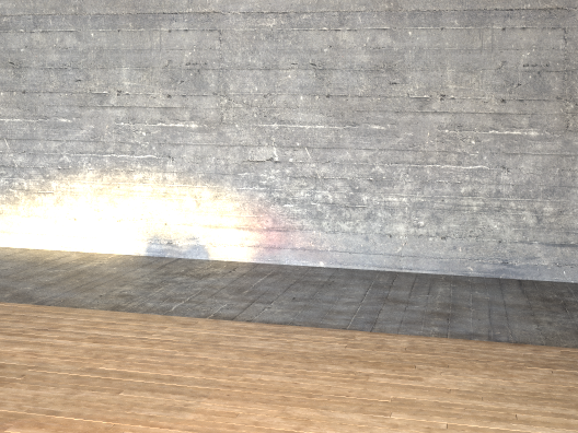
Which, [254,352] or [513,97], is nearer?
[254,352]

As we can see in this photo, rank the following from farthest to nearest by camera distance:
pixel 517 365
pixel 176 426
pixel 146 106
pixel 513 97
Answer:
pixel 146 106
pixel 513 97
pixel 517 365
pixel 176 426

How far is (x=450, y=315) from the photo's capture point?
6863mm

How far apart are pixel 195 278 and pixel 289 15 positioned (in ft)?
8.42

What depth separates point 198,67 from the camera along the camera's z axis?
351 inches

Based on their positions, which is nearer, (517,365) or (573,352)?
(517,365)

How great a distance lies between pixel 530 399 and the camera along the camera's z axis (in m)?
4.57

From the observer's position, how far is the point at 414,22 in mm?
8550

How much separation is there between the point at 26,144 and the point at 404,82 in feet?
12.1

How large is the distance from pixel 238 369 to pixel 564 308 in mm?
3297

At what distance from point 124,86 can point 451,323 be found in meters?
4.07

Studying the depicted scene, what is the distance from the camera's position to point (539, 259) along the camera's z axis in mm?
8559

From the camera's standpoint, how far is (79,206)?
925 centimetres

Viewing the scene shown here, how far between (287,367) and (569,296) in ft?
11.8

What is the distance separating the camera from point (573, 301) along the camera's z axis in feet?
25.0

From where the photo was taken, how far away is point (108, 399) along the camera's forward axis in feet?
13.9

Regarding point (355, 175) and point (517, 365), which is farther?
point (355, 175)

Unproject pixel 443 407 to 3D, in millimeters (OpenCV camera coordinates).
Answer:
(657, 813, 4377)

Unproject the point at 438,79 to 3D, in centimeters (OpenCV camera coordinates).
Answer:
(130, -121, 856)

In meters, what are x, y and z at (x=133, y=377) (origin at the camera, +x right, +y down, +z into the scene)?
(-0.73, 0.75, 4.59)

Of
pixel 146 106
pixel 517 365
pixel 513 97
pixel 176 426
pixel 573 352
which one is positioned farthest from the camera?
pixel 146 106

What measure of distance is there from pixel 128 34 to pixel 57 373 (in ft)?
16.6

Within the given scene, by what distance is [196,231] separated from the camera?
907cm
